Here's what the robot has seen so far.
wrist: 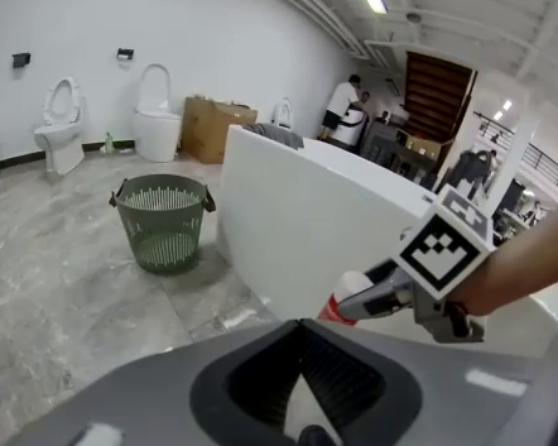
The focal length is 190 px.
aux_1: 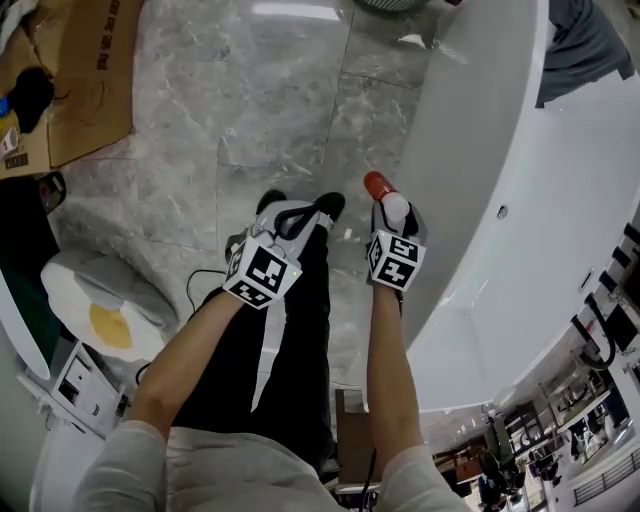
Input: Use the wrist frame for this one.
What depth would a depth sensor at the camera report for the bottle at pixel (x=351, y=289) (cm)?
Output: 23.5 centimeters
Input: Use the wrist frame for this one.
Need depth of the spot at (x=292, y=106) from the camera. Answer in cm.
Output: 318.2 centimeters
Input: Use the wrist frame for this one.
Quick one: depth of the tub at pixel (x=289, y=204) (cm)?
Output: 50.3 centimeters
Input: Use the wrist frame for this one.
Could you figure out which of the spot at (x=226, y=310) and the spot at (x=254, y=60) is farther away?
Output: the spot at (x=254, y=60)
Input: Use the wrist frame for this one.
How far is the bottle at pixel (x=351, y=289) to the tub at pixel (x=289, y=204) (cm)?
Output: 31.1 centimeters
